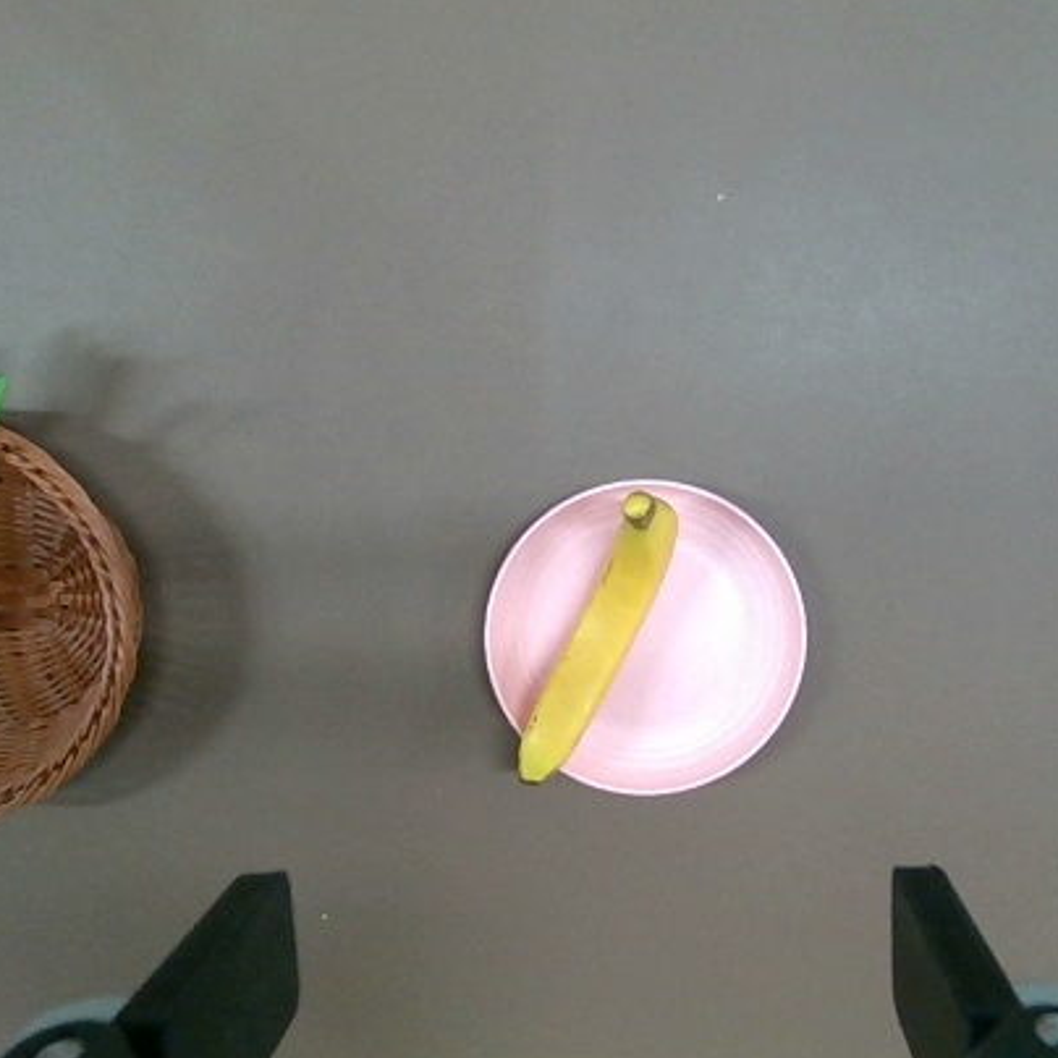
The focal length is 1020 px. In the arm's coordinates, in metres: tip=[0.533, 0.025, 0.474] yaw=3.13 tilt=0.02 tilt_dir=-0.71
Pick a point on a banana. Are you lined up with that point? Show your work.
Banana: at (593, 658)
Spot straight below the gripper: (647, 548)
Error right in the picture ≈ -0.033 m
Error up in the picture ≈ -0.065 m
Picture right, in the arm's axes = (cos(yaw), sin(yaw)) = (cos(3.13), sin(3.13)) = (-1.000, 0.012)
Picture up, in the arm's axes = (-sin(yaw), cos(yaw)) = (-0.012, -1.000)
Move = error right * picture right + error up * picture up = -0.033 * (-1.000, 0.012) + (-0.065) * (-0.012, -1.000) = (0.034, 0.065) m
New position = tip + move = (0.533, 0.025) + (0.034, 0.065) = (0.567, 0.090) m
Length of the move = sqrt(0.034^2 + 0.065^2) = 0.073 m
Lined up (within 0.02 m)? 0.073 >= 0.02, so no
